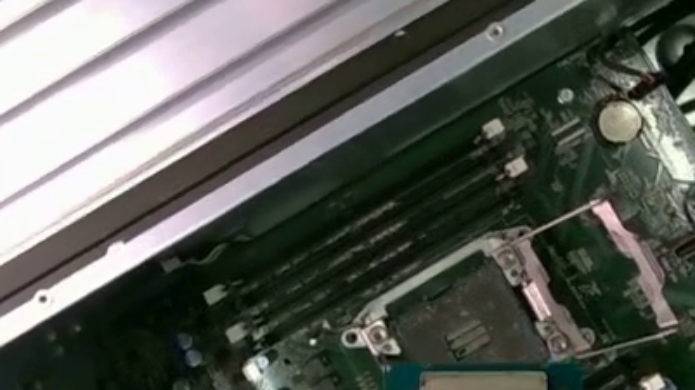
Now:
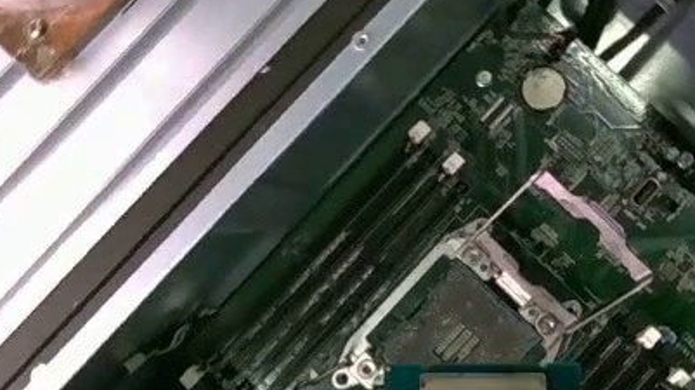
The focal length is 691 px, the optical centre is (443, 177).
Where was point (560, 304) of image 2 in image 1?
[578, 328]
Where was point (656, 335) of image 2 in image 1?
[659, 384]
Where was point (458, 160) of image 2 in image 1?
[521, 165]
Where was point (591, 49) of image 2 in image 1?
[674, 97]
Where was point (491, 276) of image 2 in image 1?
[519, 283]
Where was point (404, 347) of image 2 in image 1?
[419, 326]
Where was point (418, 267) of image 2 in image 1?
[453, 255]
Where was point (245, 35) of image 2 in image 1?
out of view
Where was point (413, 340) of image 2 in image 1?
[428, 322]
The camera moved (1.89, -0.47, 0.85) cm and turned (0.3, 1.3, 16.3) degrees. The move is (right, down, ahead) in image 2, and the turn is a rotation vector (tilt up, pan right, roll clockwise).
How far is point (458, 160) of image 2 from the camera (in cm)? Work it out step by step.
Match in image 1: (521, 165)
Lens distortion: small
With the camera's turn undone = (521, 165) rotated by (-0.3, -1.3, -16.3) degrees = (499, 149)
Parallax in x = 499 - 458 = 41 px
Pixels from centre = 499 - 443 = 56 px
Depth = (focal length × move right - pixels from centre × move ahead) / parallax = (691 × 1.89 - 56 × 0.85) / 41 = (1305.99 - 47.6) / 41 = 1258.39 / 41 = 30.7 cm
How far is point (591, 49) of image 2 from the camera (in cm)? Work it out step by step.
Match in image 1: (674, 97)
Lens distortion: small
With the camera's turn undone = (674, 97) rotated by (-0.3, -1.3, -16.3) degrees = (626, 42)
Parallax in x = 626 - 591 = 35 px
Pixels from centre = 626 - 443 = 183 px
Depth = (focal length × move right - pixels from centre × move ahead) / parallax = (691 × 1.89 - 183 × 0.85) / 35 = (1305.99 - 155.55) / 35 = 1150.44 / 35 = 32.9 cm
